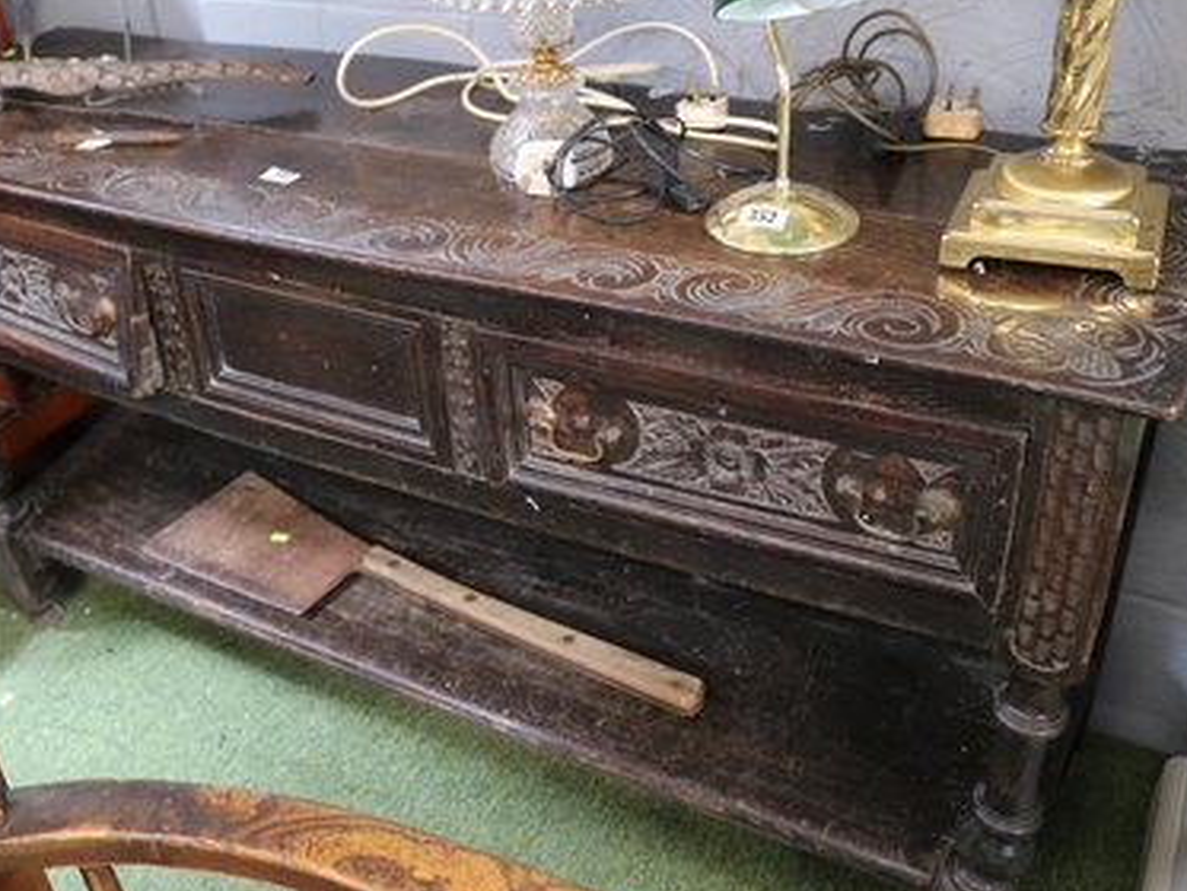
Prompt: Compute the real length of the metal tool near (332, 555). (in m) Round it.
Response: 0.7 m

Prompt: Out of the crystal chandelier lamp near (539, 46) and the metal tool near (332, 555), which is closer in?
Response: the crystal chandelier lamp

